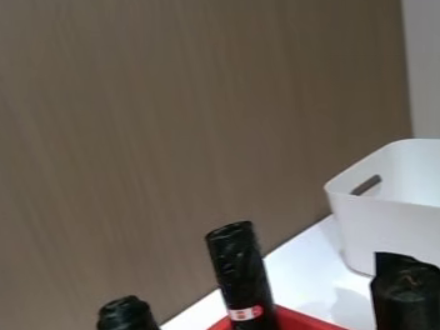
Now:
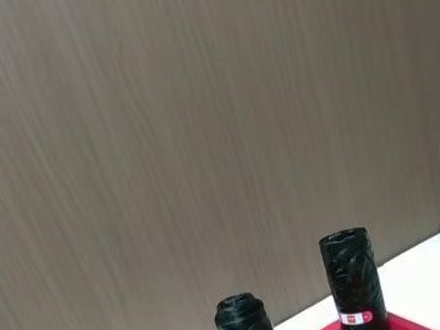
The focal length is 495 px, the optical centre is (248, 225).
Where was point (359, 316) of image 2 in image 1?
[249, 312]
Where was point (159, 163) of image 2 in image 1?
[23, 154]
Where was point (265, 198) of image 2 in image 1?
[145, 191]
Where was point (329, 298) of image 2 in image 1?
[215, 293]
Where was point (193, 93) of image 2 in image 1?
[60, 77]
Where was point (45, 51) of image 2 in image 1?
out of view
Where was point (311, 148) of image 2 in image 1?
[192, 139]
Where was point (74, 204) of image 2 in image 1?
out of view
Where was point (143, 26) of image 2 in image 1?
out of view
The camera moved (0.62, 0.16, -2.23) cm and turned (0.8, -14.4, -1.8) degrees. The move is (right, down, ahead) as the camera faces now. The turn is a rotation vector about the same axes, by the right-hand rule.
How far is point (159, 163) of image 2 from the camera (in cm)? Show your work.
Same point in image 1: (23, 154)
Lens distortion: small
With the camera's turn undone = (23, 154) rotated by (-0.8, 14.4, 1.8) degrees = (163, 161)
Shift in x = 163 - 159 = 4 px, too small to triangulate
Depth by eye ≈ 54.9 cm
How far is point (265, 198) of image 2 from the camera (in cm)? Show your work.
Same point in image 1: (145, 191)
Lens distortion: small
With the camera's turn undone = (145, 191) rotated by (-0.8, 14.4, 1.8) degrees = (272, 197)
Shift in x = 272 - 265 = 7 px, too small to triangulate
Depth by eye ≈ 61.6 cm
